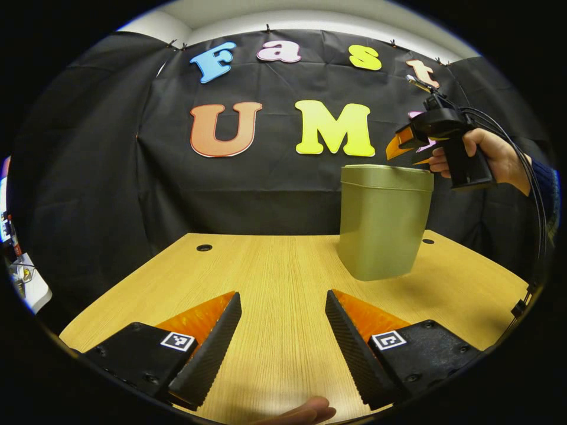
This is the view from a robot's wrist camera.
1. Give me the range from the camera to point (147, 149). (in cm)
Somewhere near 59.9 cm.
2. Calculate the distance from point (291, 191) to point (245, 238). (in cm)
About 25.2 cm.
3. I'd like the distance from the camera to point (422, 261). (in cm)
41.3 cm from the camera.
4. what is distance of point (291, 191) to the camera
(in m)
It's about 0.690 m away.
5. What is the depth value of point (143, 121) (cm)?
It's about 57.5 cm away.
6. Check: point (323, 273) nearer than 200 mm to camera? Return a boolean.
False
